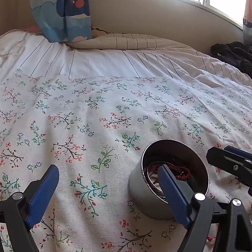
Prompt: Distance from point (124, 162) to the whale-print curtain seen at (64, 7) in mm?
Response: ~814 mm

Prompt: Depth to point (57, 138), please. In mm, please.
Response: ~216 mm

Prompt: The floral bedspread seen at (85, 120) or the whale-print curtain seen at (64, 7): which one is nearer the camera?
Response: The floral bedspread

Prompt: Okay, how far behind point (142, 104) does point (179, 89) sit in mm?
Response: ~85 mm

